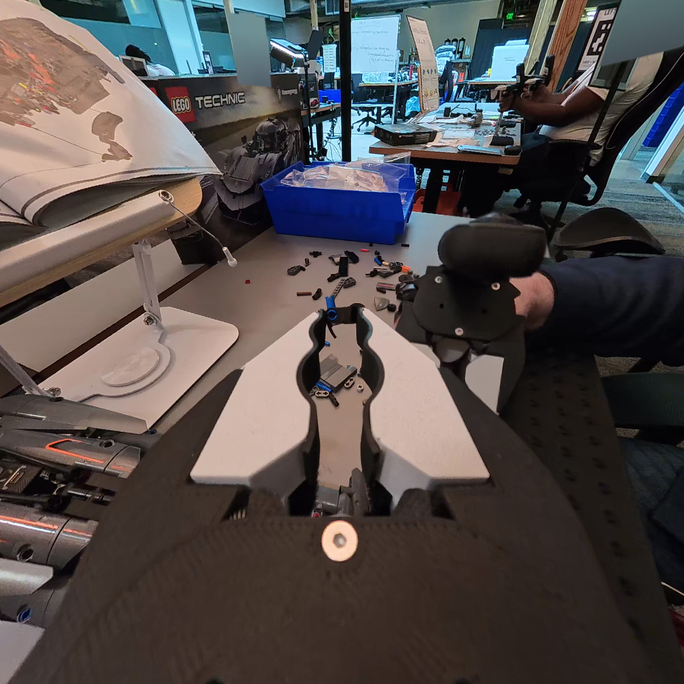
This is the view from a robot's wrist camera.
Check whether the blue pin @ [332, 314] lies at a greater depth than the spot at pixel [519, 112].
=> No.
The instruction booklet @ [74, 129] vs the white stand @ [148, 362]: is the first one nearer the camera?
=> Yes.
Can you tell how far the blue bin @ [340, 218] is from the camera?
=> 57.3 centimetres.
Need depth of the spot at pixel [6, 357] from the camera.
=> 23.4 centimetres.
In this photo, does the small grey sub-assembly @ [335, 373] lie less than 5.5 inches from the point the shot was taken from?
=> No.
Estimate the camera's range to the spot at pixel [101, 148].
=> 25.2 centimetres.
